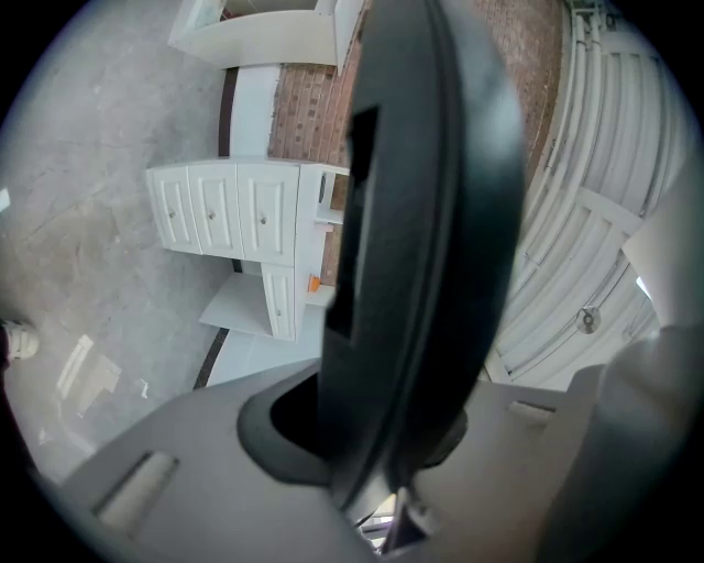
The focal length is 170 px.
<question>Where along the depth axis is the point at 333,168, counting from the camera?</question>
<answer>29.0 inches.</answer>
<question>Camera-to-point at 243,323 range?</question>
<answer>40.1 inches.</answer>
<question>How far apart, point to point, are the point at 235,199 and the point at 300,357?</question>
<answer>48.0 inches.</answer>
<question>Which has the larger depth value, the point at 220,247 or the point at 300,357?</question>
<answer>The point at 300,357.</answer>
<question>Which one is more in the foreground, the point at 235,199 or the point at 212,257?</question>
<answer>The point at 235,199.</answer>
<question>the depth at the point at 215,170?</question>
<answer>16.0 inches.</answer>
